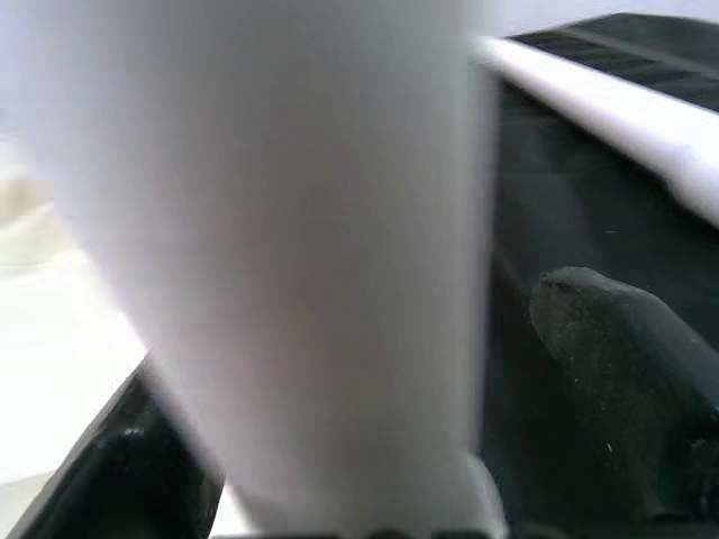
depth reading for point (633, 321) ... 7 centimeters
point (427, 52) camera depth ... 4 centimeters
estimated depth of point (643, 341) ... 6 centimeters
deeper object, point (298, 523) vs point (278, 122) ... point (298, 523)
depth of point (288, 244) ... 5 centimeters
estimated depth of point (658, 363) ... 6 centimeters
